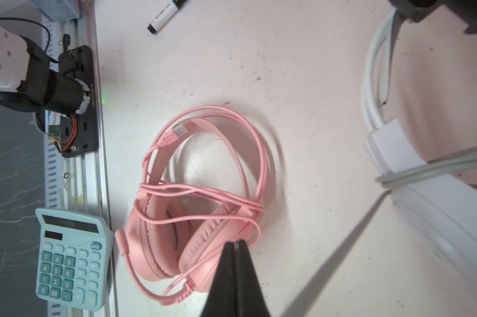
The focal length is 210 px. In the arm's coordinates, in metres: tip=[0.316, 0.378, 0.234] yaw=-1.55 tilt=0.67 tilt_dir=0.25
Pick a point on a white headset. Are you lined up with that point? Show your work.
White headset: pixel (392, 148)
Spot straight below the gripper: (257, 202)
Gap right in the image ≈ 0.105 m
Gap up in the image ≈ 0.049 m
Image right, in the arm's axes = (cos(yaw), sin(yaw)) = (cos(-1.55), sin(-1.55)) = (0.021, -1.000)
Image up, in the arm's axes = (-sin(yaw), cos(yaw)) = (1.000, 0.021)
Move = gap right × image right + gap up × image up = 0.105 × (0.021, -1.000) + 0.049 × (1.000, 0.021) = (0.051, -0.104) m
New position = tip + move = (0.316, 0.378) + (0.051, -0.104) = (0.367, 0.274) m
Length of the move = √(0.051² + (-0.104)²) = 0.116 m
Lined up (within 0.02 m)? 0.116 ≥ 0.02, so no
